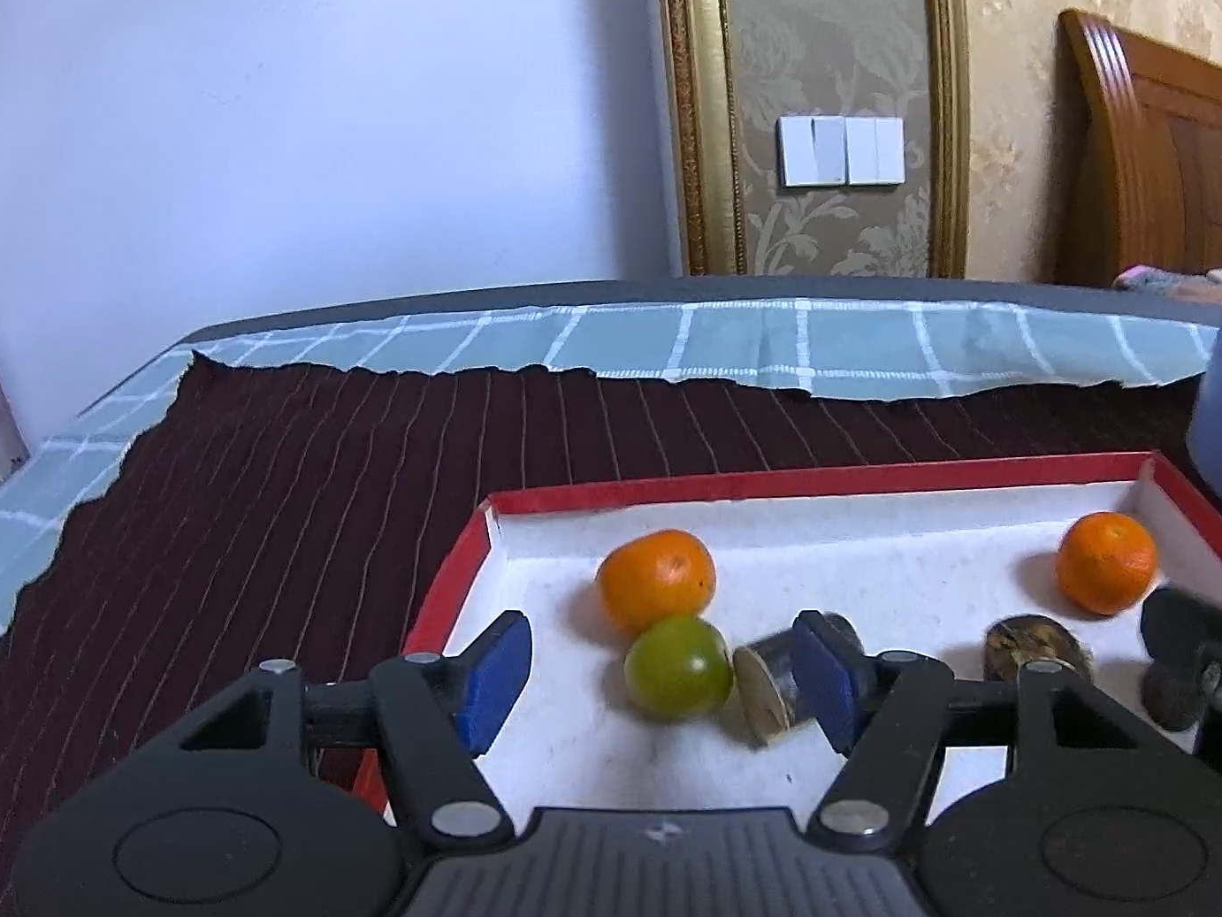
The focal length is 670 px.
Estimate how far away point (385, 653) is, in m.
0.244
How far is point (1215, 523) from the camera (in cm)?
21.2
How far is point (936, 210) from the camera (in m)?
0.818
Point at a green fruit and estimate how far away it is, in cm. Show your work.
Position in the image: (678, 667)
Endpoints: (625, 681), (730, 655)
Size in the image = sqrt((730 - 625)^2 + (681 - 655)^2) = 108 px
Physical size ≈ 3.4 cm
Distance from the camera = focal length * physical size / size in the image = 670 * 3.4 / 108 = 21.1 cm
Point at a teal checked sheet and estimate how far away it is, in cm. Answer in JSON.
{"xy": [758, 342], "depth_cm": 46.9}
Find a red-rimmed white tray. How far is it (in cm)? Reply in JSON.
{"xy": [669, 492], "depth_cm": 26.9}
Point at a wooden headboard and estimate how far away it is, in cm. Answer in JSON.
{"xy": [1147, 143], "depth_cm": 73.3}
